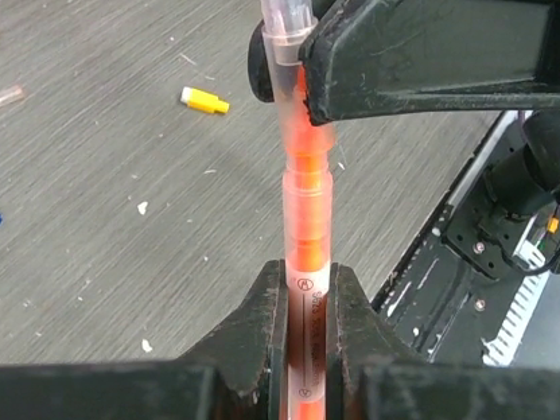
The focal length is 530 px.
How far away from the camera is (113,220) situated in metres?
0.409

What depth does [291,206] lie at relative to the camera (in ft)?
0.350

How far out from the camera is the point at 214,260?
421mm

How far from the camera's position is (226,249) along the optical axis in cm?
42.7

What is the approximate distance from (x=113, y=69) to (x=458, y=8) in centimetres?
41.1

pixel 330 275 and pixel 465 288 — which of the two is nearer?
pixel 330 275

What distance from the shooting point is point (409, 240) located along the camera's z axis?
1.595 ft

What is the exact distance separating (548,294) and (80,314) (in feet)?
1.413

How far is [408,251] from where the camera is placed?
486 millimetres

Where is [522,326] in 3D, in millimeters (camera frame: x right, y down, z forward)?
(231, 111, 485)

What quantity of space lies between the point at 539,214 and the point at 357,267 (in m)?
0.234

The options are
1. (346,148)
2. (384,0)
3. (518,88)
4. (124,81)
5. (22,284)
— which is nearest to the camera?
(384,0)

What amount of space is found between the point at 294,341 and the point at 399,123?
0.448 metres

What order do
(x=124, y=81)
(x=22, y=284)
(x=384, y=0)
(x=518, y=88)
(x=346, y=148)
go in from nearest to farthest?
(x=384, y=0), (x=518, y=88), (x=22, y=284), (x=124, y=81), (x=346, y=148)

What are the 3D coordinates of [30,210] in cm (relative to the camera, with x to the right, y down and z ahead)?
(-18.1, 0.1, 39.3)

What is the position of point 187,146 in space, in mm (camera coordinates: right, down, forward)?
(-78, -54, 453)

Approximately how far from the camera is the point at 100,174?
0.419 m

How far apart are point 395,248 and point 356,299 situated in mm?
375

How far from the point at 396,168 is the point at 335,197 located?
78mm

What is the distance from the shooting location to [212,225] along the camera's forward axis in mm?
432

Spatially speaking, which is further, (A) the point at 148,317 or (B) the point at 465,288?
(B) the point at 465,288

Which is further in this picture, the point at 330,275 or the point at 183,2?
the point at 183,2

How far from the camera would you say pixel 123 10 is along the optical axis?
1.597 feet
